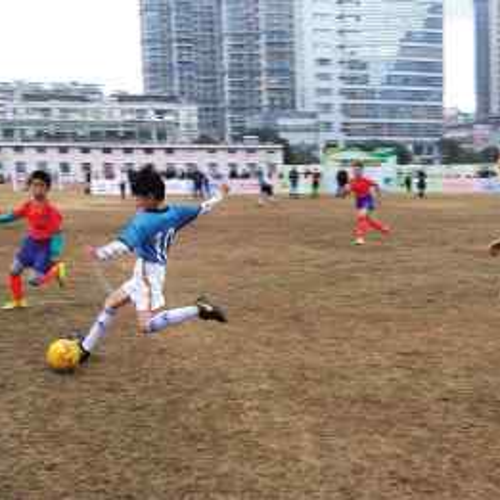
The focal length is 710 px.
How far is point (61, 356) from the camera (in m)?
6.410
